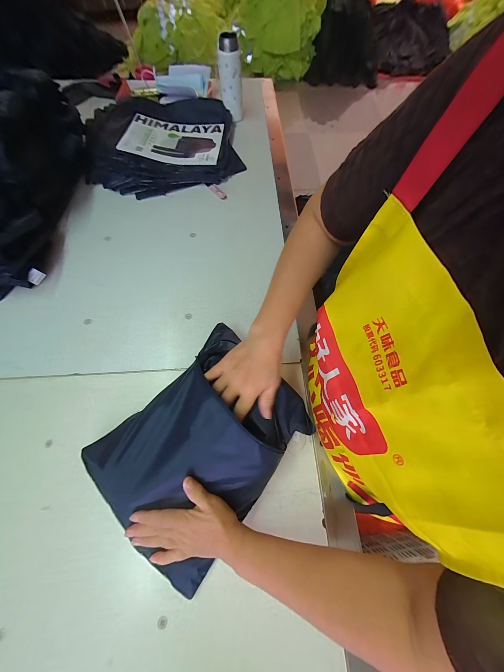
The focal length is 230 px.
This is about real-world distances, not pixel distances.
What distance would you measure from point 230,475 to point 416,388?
10.49 inches

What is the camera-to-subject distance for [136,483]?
329 mm

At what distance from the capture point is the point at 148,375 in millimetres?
461

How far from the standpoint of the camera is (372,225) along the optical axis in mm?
215

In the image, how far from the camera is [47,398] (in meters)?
0.441

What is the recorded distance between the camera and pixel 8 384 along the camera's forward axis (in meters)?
0.448

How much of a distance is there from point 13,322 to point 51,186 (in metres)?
0.368

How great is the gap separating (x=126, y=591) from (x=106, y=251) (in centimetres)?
66.9

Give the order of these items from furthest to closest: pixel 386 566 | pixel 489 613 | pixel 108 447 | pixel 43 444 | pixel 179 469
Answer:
pixel 43 444 → pixel 108 447 → pixel 179 469 → pixel 386 566 → pixel 489 613

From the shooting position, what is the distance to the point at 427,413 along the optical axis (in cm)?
16.4

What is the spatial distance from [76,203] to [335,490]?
0.968 meters

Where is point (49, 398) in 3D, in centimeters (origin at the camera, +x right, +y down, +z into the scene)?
(-38.7, 12.0, 44.1)

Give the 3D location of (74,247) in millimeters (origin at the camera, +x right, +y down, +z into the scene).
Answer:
(-448, -224, 582)

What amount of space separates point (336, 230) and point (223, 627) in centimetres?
56.4

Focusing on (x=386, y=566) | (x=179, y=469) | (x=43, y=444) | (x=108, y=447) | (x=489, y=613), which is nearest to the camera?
(x=489, y=613)

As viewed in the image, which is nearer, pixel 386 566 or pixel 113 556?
pixel 386 566

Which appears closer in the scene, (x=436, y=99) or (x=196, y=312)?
(x=436, y=99)

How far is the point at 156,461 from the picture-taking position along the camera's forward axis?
33.1 cm

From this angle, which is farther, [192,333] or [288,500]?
[192,333]

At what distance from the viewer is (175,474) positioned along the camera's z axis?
0.323 metres

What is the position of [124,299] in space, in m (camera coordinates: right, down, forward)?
(-0.300, -0.085, 0.541)

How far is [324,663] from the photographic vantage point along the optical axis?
0.312 metres

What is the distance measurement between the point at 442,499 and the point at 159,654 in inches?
16.72
